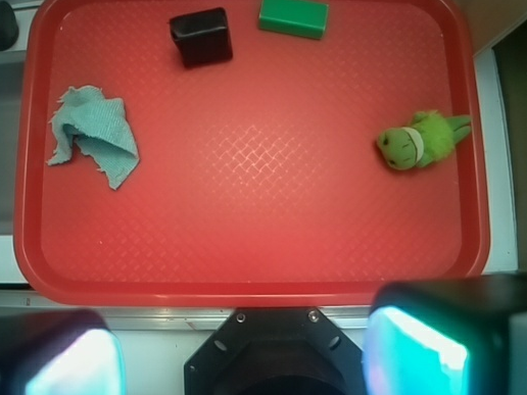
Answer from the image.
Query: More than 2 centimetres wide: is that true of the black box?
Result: yes
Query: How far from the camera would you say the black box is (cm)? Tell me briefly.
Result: Roughly 26.2 centimetres from the viewpoint.
